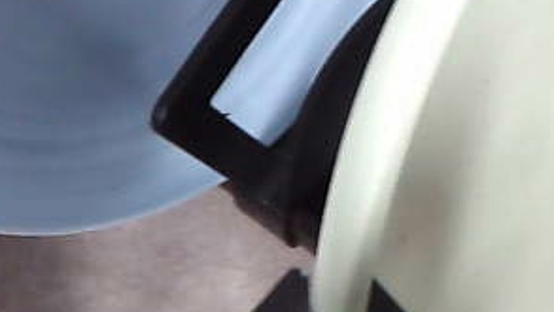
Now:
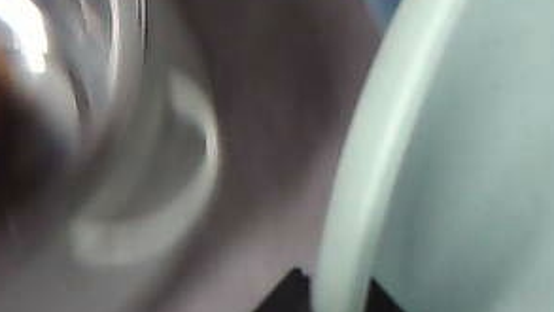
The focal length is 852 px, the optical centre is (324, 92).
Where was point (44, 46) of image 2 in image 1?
out of view
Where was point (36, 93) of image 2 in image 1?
out of view
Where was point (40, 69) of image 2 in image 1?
out of view
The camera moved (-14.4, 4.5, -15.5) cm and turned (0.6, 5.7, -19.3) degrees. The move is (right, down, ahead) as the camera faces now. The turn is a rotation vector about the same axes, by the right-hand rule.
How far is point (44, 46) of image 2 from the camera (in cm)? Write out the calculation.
In image 1: out of view, so can't triangulate
Estimated depth ≈ 42.3 cm
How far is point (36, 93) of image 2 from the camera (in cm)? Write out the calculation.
In image 1: out of view, so can't triangulate
Estimated depth ≈ 41.4 cm
